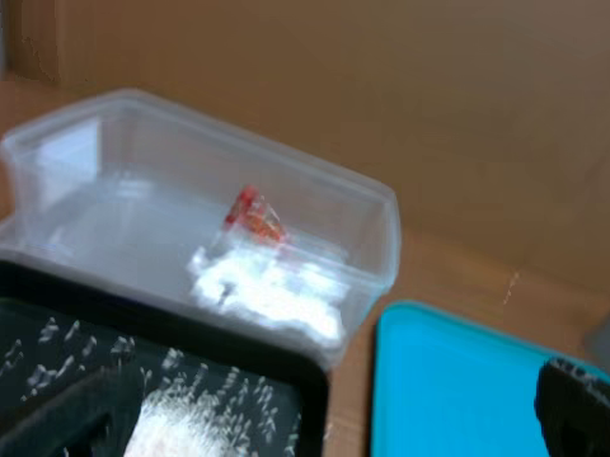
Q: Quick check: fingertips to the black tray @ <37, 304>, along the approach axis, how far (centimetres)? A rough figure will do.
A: 18 centimetres
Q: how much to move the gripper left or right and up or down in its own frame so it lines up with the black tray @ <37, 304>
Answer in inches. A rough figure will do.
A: 9 inches to the left, then 4 inches down
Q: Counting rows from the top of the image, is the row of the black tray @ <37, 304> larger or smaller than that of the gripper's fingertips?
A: smaller
